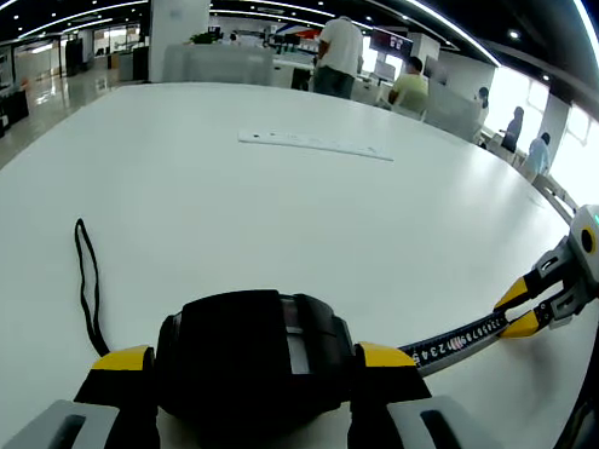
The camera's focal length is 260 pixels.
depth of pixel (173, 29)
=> 2935 mm
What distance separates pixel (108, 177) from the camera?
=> 251 mm
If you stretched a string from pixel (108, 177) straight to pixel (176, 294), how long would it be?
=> 205 mm
